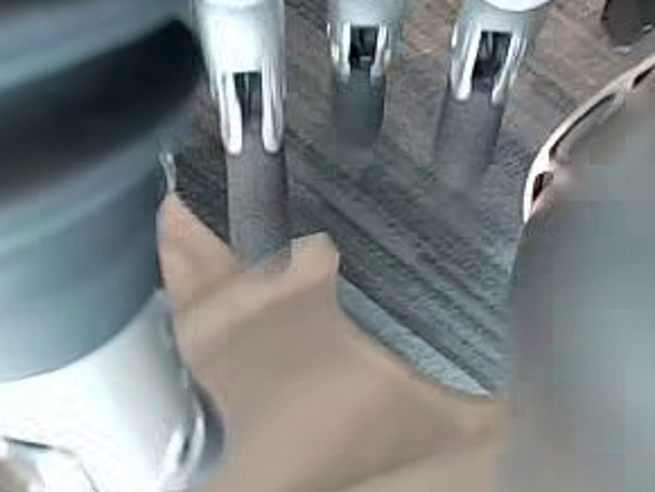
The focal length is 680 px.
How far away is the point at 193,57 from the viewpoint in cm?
6.4

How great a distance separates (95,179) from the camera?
0.193 feet

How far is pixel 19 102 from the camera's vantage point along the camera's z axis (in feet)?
0.17

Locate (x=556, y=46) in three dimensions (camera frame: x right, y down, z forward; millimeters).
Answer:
(193, -167, 592)

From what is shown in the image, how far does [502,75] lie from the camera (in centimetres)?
13.4

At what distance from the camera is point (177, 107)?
0.06 m

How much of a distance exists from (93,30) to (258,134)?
0.10 m

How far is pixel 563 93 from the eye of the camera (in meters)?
0.61

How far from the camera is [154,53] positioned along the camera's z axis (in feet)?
0.20

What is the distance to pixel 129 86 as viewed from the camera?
0.06m

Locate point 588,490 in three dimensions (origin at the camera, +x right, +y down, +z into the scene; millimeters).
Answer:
(43, 41, 110)

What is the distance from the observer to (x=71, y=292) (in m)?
0.07

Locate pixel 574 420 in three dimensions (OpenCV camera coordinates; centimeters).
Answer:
(4.4, 3.1, 11.9)
